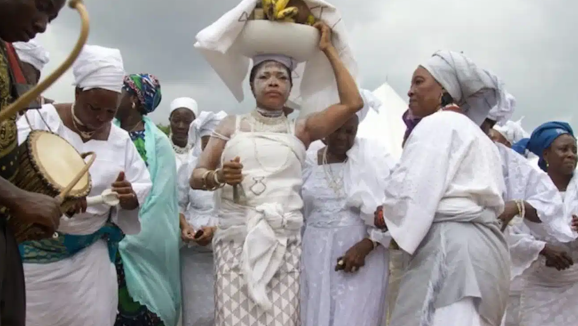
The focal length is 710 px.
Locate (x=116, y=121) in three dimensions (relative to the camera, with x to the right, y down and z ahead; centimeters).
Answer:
(-141, -34, 575)

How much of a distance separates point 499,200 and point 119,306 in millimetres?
2994

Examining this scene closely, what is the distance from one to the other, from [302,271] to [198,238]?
2.92 ft

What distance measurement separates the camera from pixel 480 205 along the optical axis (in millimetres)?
4148

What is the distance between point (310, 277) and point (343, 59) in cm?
181

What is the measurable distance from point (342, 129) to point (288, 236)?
1.55m

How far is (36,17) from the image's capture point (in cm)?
250

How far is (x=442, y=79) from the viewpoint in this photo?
456 cm

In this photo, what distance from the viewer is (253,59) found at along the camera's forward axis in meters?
4.69

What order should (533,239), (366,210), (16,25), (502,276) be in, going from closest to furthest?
(16,25)
(502,276)
(366,210)
(533,239)

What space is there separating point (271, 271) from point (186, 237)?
1.96m

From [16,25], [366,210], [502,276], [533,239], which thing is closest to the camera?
[16,25]

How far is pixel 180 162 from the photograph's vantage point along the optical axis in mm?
7343

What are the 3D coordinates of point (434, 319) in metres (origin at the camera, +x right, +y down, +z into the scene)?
(0.81, 0.87, 3.97)

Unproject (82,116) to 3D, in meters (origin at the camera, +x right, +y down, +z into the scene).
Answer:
(-1.30, -0.29, 4.44)

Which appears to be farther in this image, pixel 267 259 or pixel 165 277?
pixel 165 277

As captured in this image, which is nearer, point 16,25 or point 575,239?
point 16,25

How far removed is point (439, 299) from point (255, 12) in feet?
6.88

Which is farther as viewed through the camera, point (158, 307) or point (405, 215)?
point (158, 307)

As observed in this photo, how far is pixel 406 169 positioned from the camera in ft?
13.6

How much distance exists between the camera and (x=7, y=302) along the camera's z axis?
8.40 ft

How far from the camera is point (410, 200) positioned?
4.06 meters

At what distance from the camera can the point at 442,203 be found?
4094 mm
